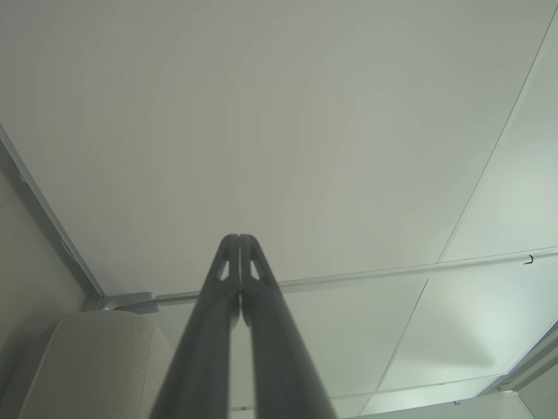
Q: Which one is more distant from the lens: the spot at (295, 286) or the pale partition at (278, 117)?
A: spot at (295, 286)
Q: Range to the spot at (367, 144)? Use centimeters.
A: 63.4
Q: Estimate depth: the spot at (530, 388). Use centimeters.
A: 153.5
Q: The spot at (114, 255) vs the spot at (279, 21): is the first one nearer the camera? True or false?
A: false
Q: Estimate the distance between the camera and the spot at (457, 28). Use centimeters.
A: 50.6
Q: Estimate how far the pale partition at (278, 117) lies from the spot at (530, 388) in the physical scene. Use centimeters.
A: 194.5
